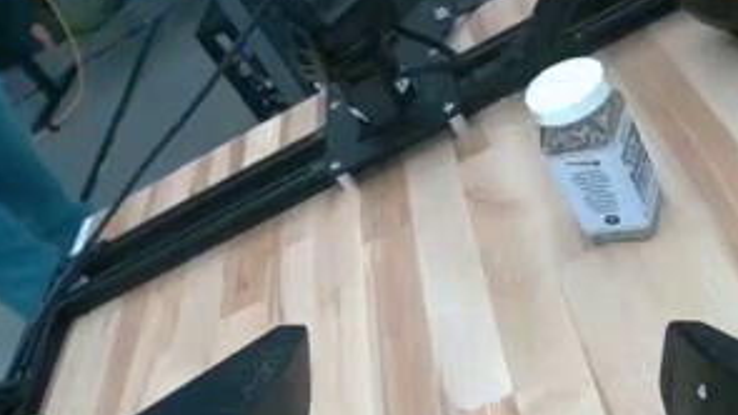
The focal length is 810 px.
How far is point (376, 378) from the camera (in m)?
0.515
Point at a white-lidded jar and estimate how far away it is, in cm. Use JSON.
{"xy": [596, 151], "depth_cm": 44.8}
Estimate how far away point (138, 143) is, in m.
3.541
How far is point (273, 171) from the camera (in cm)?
76.5
